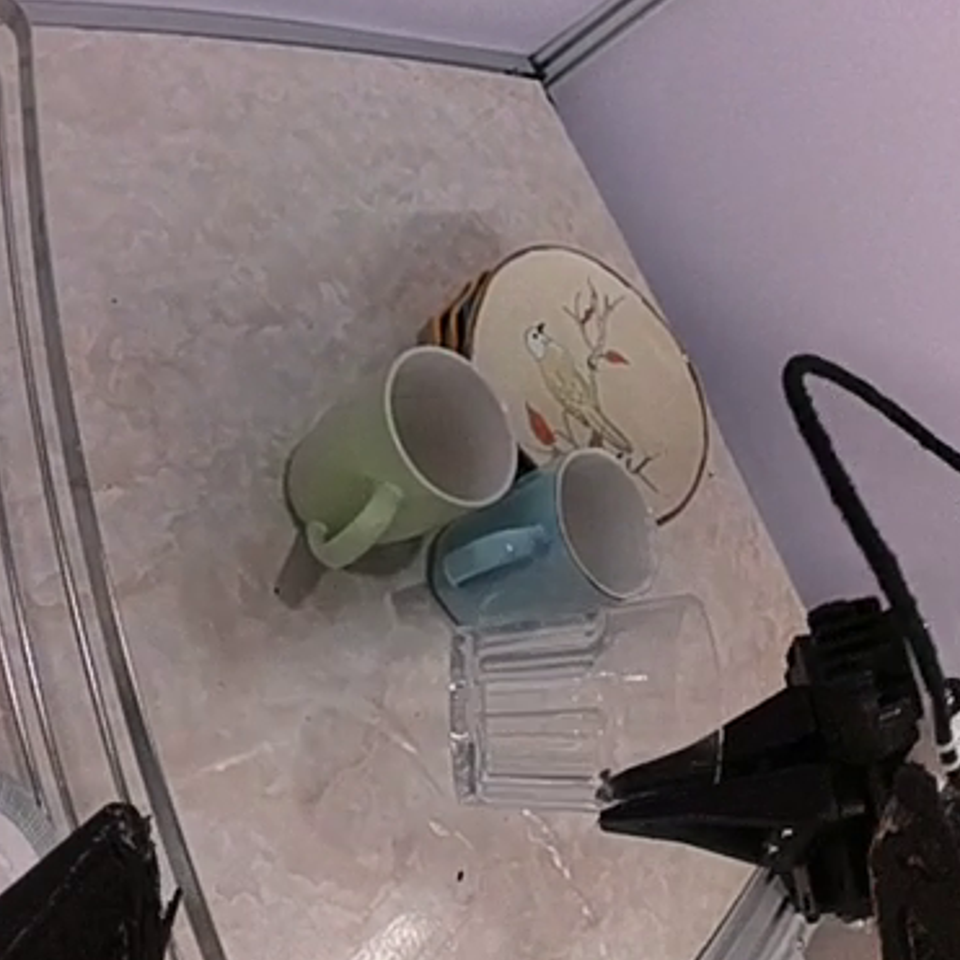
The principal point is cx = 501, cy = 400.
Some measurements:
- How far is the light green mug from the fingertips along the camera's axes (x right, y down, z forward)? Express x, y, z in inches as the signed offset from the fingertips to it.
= -2.0, -1.3, 11.9
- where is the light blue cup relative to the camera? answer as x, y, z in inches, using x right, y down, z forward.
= 1.2, 2.7, 17.0
